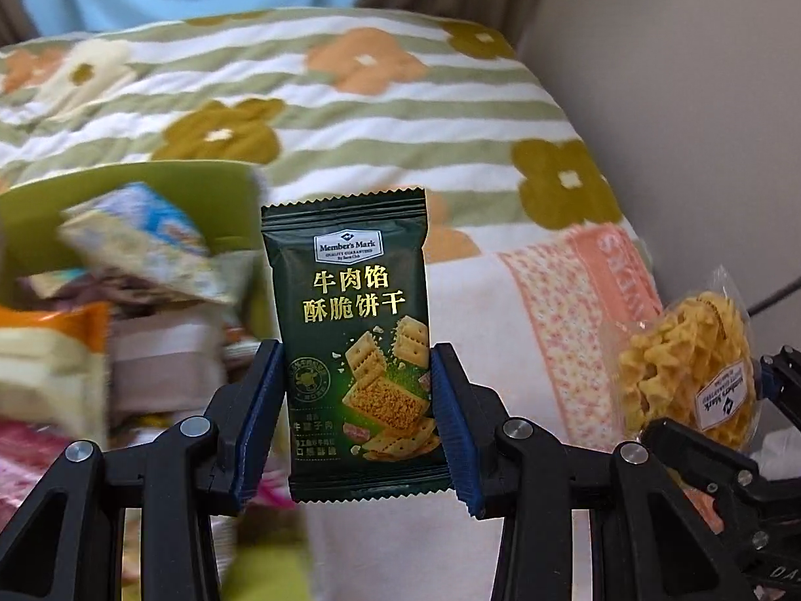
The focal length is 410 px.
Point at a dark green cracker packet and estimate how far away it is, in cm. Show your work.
Position in the image: (345, 259)
Endpoints: (286, 353), (429, 340)
Apparent span = √((429 - 286)² + (353 - 340)²) = 144 px
True span ≈ 4.3 cm
Distance = focal length · true span / apparent span = 410 · 4.3 / 144 = 12.2 cm
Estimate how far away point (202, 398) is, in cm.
22.3
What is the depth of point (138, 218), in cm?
23.4
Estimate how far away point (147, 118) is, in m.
0.728
